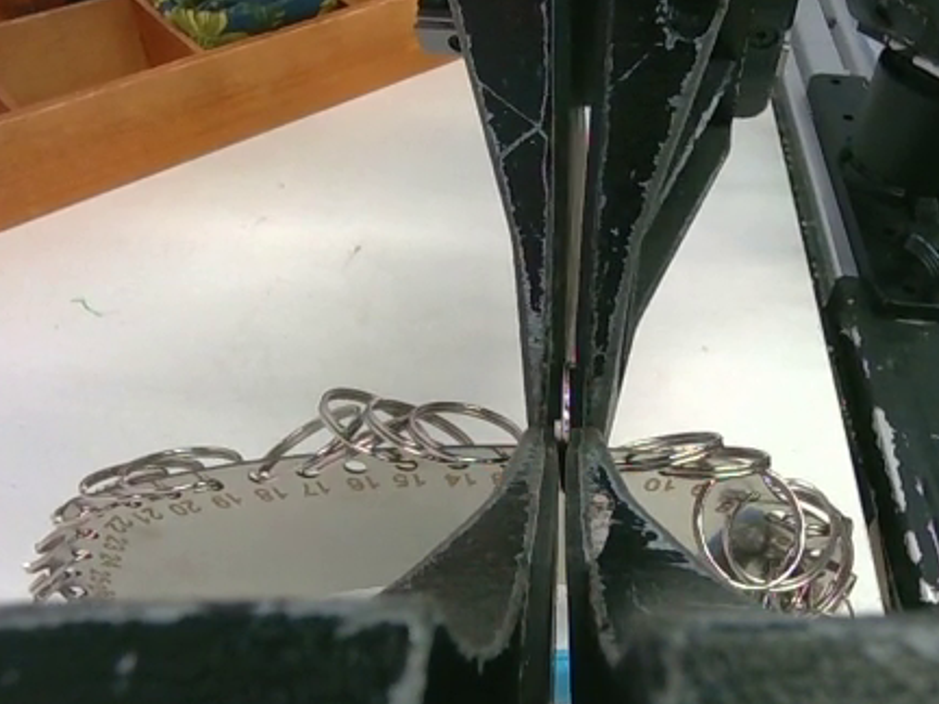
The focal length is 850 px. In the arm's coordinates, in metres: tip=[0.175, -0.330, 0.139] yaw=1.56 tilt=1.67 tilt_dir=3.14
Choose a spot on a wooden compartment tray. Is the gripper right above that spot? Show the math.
Wooden compartment tray: at (1, 124)
Going straight down, the gripper lands at: (562, 444)
Offset right in the image ≈ -0.233 m
Offset up in the image ≈ 0.215 m
Image right, in the arm's axes = (cos(yaw), sin(yaw)) = (cos(1.56), sin(1.56)) = (0.011, 1.000)
Image up, in the arm's axes = (-sin(yaw), cos(yaw)) = (-1.000, 0.011)
Move = offset right × image right + offset up × image up = -0.233 × (0.011, 1.000) + 0.215 × (-1.000, 0.011) = (-0.218, -0.231) m
Goal = tip + move = (0.175, -0.330) + (-0.218, -0.231) = (-0.043, -0.561) m
Length of the move = √((-0.218)² + (-0.231)²) = 0.318 m
Lined up (within 0.02 m)? 0.318 ≥ 0.02, so no
